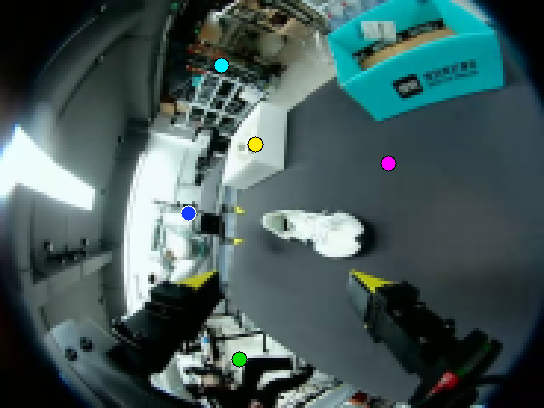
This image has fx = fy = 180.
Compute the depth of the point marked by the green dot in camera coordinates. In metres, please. 2.48m
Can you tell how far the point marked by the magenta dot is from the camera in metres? 0.34m
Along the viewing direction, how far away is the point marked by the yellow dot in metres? 0.62m
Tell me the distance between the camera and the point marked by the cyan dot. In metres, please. 2.28m
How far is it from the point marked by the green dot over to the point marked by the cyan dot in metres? 5.55m
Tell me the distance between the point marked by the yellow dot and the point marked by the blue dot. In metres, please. 0.35m
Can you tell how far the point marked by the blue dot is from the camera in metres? 0.59m
